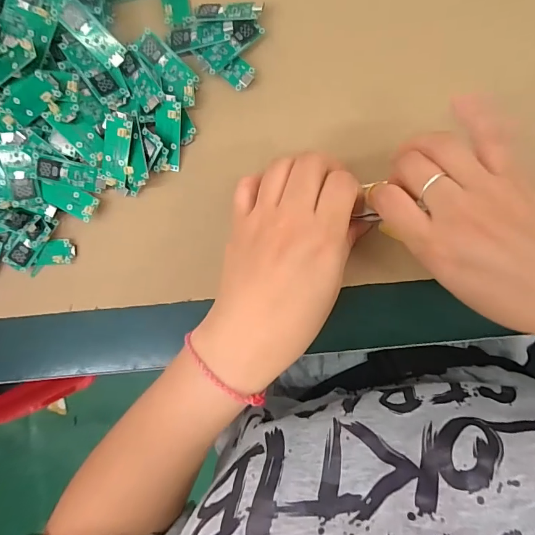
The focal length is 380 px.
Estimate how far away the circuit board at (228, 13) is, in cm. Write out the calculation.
Edge pixels: (192, 13), (262, 10)
True size ~ 4.8 cm
Apparent size = sqrt((262 - 192)**2 + (13 - 10)**2) = 70 px
Distance from the camera = focal length * true size / apparent size = 380 * 4.8 / 70 = 26.1 cm
